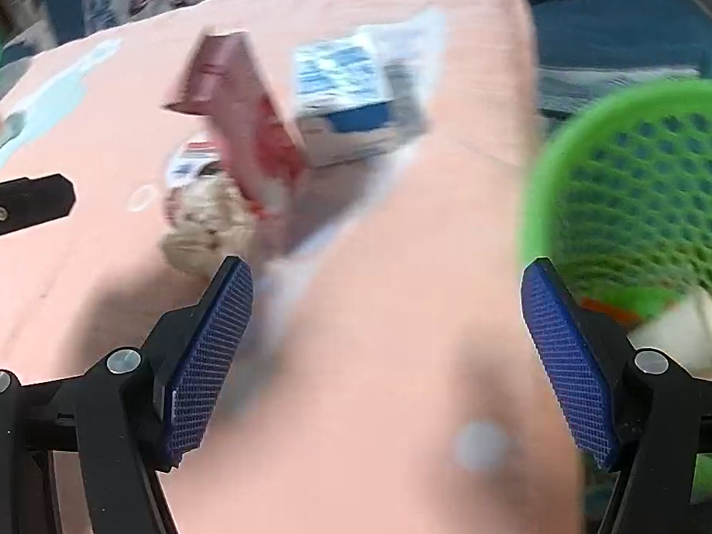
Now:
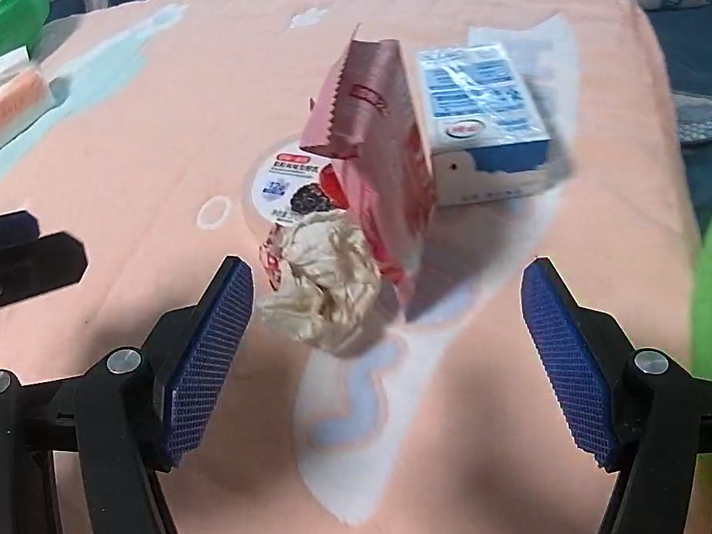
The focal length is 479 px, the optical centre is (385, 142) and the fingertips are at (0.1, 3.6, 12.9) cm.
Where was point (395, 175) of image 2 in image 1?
[242, 129]
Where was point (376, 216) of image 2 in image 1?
[234, 164]
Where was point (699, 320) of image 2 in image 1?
[525, 231]
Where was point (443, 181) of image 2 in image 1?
[310, 145]
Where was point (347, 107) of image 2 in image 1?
[198, 80]
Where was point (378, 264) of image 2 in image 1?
[251, 208]
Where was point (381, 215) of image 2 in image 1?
[236, 162]
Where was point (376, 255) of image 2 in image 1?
[242, 195]
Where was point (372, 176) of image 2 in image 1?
[222, 130]
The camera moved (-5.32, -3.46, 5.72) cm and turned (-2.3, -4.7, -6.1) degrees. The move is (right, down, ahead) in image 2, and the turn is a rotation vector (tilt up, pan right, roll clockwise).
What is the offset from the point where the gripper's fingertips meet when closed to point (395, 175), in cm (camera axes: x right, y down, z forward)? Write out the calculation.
In image 1: (242, 129)
Lens distortion: small
Without the rotation = (242, 129) rotated by (2.3, 4.7, 6.1) degrees = (287, 97)
Parallax in x = 287 - 395 = -108 px
Pixels from centre = 287 - 385 = -98 px
Depth = (focal length * move right - pixels from centre * move ahead) / parallax = (479 * (-5.32) - (-98) * 5.72) / (-108) = (-2548.28 - (-560.56)) / (-108) = -1987.72 / (-108) = 18.4 cm
Right of the camera = (x - centre x) * depth / focal length = (395 - 385) * 18.4 / 479 = 0.4 cm
Down from the camera = (y - centre y) * depth / focal length = (175 - 142) * 18.4 / 479 = 1.3 cm
Offset = (right, down, depth) - fingertips = (0.4, 1.3, 18.4) - (0.1, 3.6, 12.9) = (0.3, -2.3, 5.5) cm
Between the fingers? no
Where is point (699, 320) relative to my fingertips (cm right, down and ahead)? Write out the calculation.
In image 1: (525, 231)
Lens distortion: too large to triangulate
Estimated depth: about 16.5 cm
Right of the camera: about 13.7 cm
Down from the camera: about 7.8 cm
Offset = (right, down, depth) - fingertips = (13.7, 7.8, 16.5) - (0.1, 3.6, 12.9) = (13.6, 4.2, 3.6) cm
Between the fingers? no
